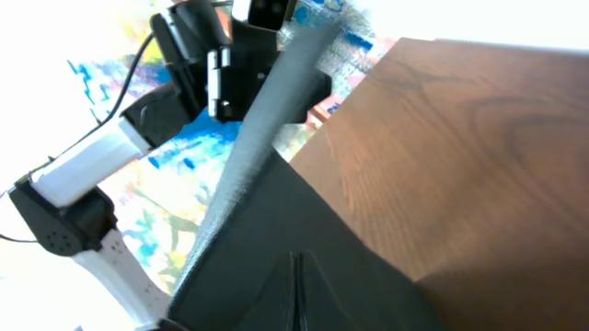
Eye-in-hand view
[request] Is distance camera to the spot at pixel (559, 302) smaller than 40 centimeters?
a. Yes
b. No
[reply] a
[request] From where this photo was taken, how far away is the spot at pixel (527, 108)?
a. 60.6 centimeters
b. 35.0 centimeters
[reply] b
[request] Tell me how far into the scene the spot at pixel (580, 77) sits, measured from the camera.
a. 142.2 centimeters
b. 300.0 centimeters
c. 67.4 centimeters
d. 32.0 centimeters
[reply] d
